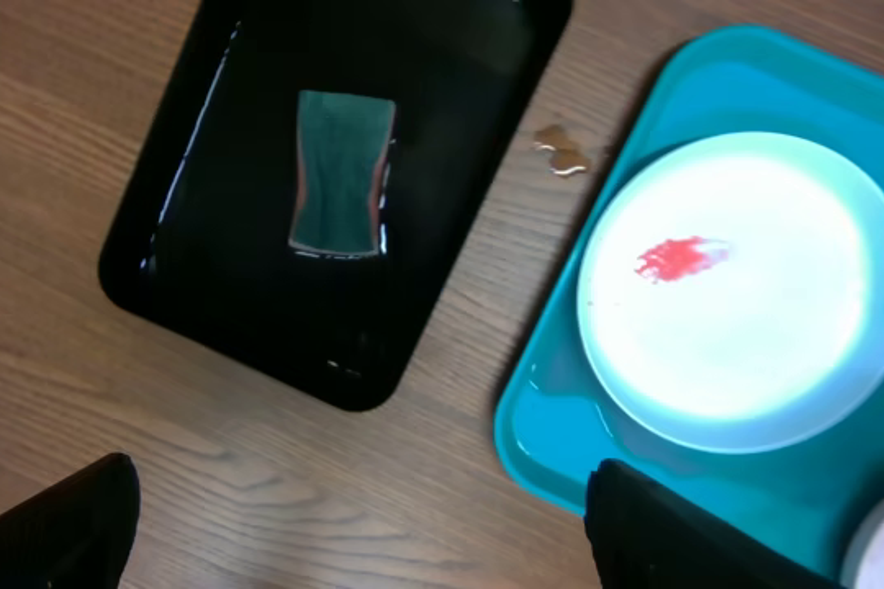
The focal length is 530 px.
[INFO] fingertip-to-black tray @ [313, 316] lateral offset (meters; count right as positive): -0.03
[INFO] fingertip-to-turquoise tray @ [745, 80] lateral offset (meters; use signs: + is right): +0.23
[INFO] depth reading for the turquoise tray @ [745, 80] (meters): 0.31
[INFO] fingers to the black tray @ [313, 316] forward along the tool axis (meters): 0.23
